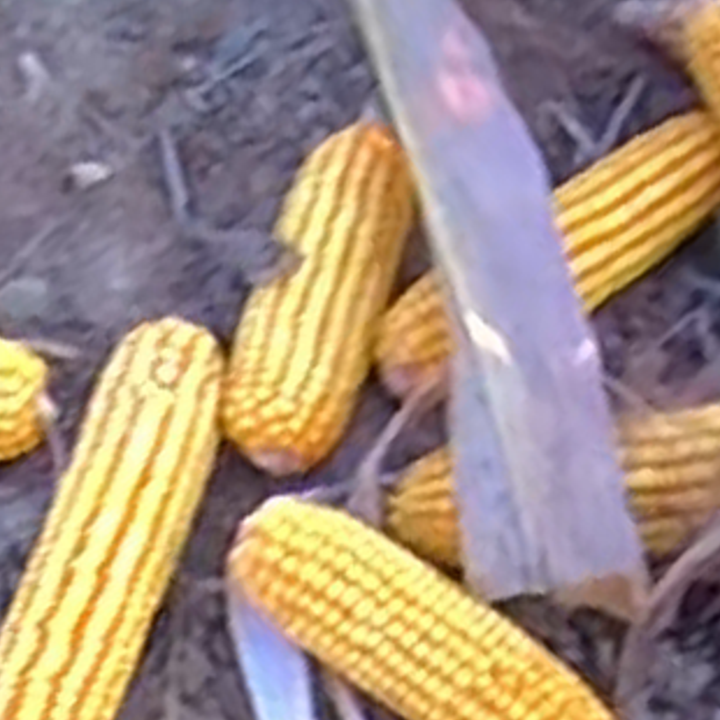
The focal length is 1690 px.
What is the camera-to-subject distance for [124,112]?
78.5 centimetres

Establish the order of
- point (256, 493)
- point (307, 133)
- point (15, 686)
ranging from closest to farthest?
point (15, 686) < point (256, 493) < point (307, 133)

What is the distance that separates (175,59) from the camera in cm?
79.8

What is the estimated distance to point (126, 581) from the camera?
1.994 feet

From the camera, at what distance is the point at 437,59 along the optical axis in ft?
2.274

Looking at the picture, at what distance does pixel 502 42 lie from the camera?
807mm

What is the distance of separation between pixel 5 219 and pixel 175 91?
0.333 ft

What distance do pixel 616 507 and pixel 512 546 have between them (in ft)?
0.129

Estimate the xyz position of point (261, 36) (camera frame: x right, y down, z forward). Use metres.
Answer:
(-0.047, -0.154, 0.801)

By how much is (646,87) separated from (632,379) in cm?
16.6

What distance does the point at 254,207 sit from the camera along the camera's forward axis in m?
0.726

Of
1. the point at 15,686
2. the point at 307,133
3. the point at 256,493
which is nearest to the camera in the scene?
the point at 15,686

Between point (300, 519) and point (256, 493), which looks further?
point (256, 493)

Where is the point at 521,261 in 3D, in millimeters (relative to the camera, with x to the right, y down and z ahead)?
(59, -36, 626)

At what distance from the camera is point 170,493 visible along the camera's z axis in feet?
2.059

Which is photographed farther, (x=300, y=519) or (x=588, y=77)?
(x=588, y=77)

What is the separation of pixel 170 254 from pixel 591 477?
0.759 feet

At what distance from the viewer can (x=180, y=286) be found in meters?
0.730

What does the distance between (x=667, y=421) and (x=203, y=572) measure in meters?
0.182

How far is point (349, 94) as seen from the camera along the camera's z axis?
770mm

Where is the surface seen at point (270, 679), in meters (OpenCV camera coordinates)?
(-0.032, 0.113, 0.602)

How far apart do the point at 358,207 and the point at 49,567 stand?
0.626ft
